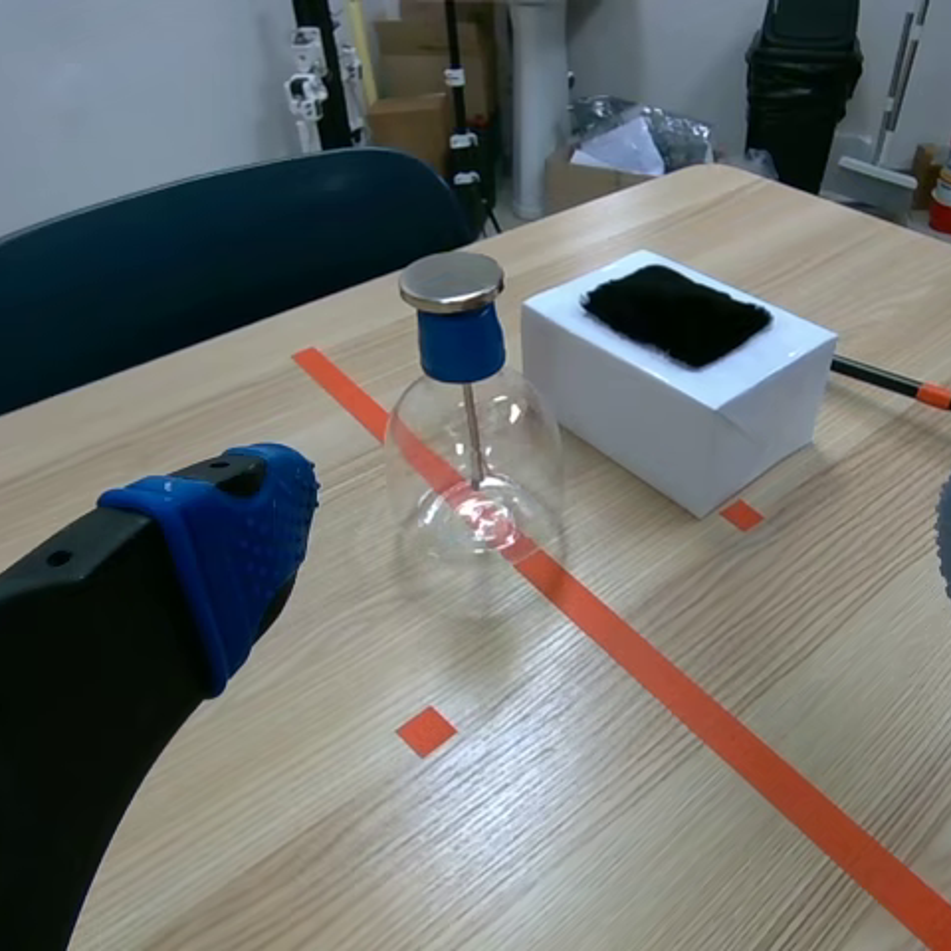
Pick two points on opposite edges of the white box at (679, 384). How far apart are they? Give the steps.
True size ≈ 19.4 cm
Endpoints: (523, 311), (805, 443)
Size in the image = √((805 − 523)² + (443 − 311)²) = 311 px
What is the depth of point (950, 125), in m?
2.411
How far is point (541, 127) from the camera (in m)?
2.318
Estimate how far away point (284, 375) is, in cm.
56.2
